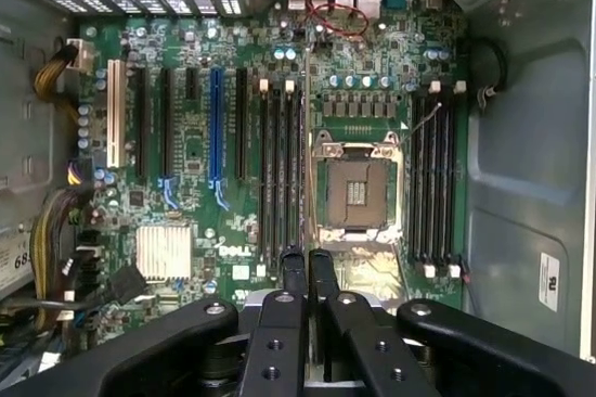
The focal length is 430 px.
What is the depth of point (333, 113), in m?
0.35
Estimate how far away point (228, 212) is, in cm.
35.4
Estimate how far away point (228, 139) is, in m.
0.35
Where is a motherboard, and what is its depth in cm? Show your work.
Position in the image: (238, 140)
Edge pixels: (93, 180), (465, 148)
Apparent size = √((465 - 93)² + (180 - 148)²) = 373 px
Physical size ≈ 30.7 cm
Depth = focal length · physical size / apparent size = 430 · 30.7 / 373 = 35.4 cm
